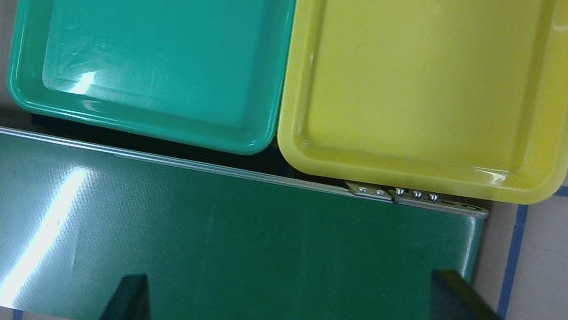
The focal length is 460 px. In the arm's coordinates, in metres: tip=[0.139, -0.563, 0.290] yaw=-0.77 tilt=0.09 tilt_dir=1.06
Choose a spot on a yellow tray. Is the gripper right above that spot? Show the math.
Yellow tray: at (428, 70)
Where the gripper would land: (274, 177)
Offset right in the image ≈ 0.148 m
Offset up in the image ≈ 0.090 m
Image right, in the arm's axes = (cos(yaw), sin(yaw)) = (cos(-0.77), sin(-0.77)) = (0.718, -0.696)
Image up, in the arm's axes = (-sin(yaw), cos(yaw)) = (0.696, 0.718)
Move = offset right × image right + offset up × image up = 0.148 × (0.718, -0.696) + 0.090 × (0.696, 0.718) = (0.169, -0.038) m
Target = tip + move = (0.139, -0.563) + (0.169, -0.038) = (0.308, -0.601) m
Distance to move = √(0.169² + (-0.038)²) = 0.173 m
Lined up (within 0.02 m)? 0.173 ≥ 0.02, so no
